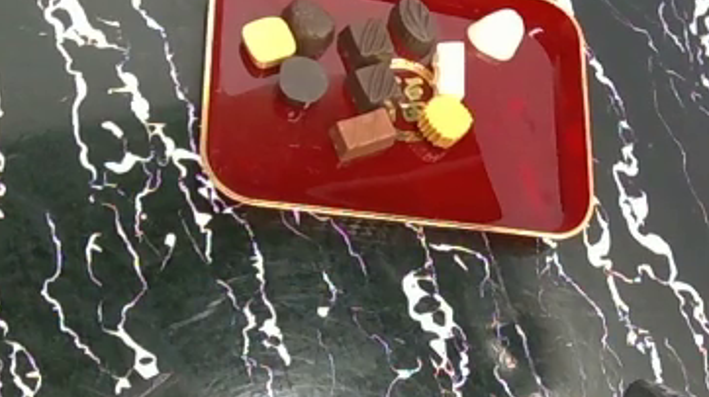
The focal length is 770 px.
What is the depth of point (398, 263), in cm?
44.9
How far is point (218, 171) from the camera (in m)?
0.420
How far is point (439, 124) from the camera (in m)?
0.454
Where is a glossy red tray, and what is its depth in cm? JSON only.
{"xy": [516, 175], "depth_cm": 48.6}
